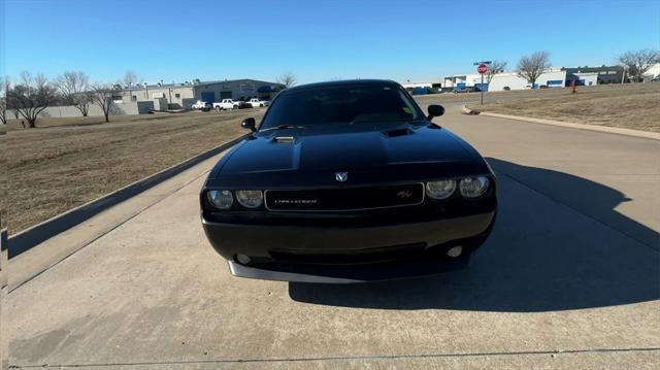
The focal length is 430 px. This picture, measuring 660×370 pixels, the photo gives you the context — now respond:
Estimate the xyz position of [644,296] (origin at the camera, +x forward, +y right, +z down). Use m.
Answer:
(2.75, 2.02, 0.72)

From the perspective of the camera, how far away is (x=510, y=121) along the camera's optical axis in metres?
15.9

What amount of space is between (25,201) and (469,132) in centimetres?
1060

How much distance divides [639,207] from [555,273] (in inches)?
83.7

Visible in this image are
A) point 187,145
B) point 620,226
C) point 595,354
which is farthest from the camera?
point 187,145

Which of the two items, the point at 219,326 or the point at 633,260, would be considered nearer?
the point at 219,326

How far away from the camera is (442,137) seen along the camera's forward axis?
311 centimetres

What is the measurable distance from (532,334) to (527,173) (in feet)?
14.6

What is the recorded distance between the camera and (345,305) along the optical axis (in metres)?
2.84

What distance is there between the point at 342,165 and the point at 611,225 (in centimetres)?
299

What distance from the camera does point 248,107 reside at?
184 ft

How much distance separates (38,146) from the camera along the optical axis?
50.9ft

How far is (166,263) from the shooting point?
12.1ft

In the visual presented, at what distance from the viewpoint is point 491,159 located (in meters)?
7.68

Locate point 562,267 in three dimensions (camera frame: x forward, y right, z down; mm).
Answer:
(3193, 1742, 618)

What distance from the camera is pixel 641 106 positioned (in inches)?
656

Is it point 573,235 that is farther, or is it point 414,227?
point 573,235

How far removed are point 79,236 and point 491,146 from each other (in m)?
7.91

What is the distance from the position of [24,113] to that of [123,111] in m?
24.3

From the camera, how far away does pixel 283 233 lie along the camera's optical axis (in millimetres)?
2439

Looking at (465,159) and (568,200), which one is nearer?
(465,159)

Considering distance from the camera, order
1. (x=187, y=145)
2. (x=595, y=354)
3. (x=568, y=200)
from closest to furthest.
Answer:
(x=595, y=354)
(x=568, y=200)
(x=187, y=145)

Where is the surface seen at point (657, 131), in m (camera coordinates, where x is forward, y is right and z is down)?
(10.04, 7.71, -1.26)
